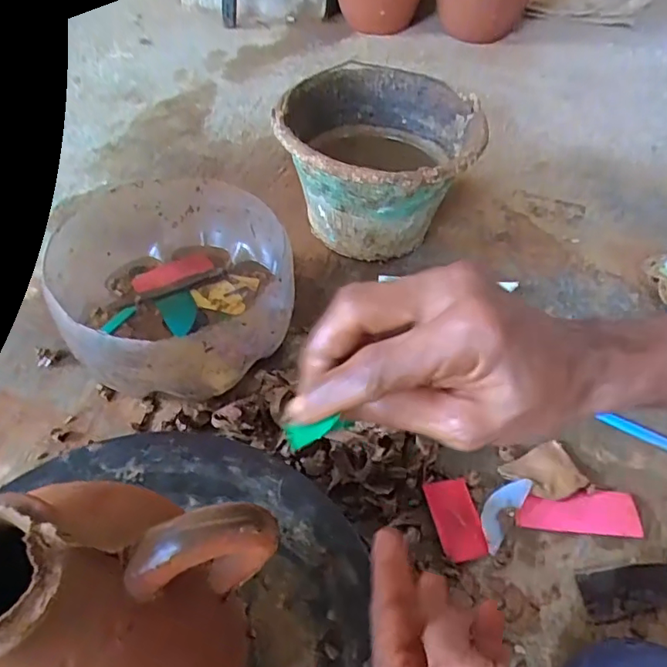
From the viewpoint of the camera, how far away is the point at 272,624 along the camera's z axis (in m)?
0.351

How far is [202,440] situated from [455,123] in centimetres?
51.4

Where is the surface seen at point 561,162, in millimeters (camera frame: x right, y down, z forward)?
(370, -277, 869)

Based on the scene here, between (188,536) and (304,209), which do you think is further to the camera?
(304,209)

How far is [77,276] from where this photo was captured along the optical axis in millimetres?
592

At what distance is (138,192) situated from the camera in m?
0.604

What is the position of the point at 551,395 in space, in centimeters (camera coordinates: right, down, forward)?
(9.7, 2.8, 23.8)

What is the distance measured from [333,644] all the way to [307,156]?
18.13 inches

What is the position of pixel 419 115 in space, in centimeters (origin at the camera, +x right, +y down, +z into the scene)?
(11.7, -29.7, 73.2)

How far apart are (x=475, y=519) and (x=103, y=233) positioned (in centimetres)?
49.7

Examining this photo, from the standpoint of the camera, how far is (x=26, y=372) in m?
0.581

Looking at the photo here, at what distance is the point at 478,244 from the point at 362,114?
246mm

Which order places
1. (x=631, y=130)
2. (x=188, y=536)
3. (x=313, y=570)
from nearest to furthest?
(x=188, y=536), (x=313, y=570), (x=631, y=130)

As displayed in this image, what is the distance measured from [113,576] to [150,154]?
78.8cm

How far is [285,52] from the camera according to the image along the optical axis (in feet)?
3.929

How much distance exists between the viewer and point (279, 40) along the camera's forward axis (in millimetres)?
1212

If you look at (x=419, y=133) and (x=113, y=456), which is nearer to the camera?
(x=113, y=456)

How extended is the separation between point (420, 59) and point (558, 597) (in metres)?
1.191

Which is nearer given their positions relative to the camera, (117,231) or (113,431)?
(113,431)

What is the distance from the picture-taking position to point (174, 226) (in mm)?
658

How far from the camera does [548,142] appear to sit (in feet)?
2.928

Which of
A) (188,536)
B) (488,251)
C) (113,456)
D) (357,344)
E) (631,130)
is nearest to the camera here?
(188,536)

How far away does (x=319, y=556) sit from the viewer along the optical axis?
0.379 metres
